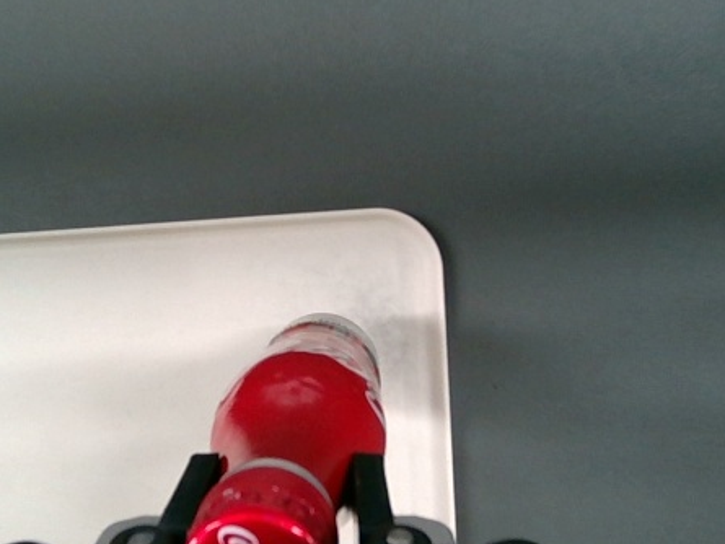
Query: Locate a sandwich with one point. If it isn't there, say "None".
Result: None
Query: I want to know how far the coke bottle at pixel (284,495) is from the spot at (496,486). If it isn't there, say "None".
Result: 25.4cm
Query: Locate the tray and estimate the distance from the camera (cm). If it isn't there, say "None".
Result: (33,372), 35.8cm
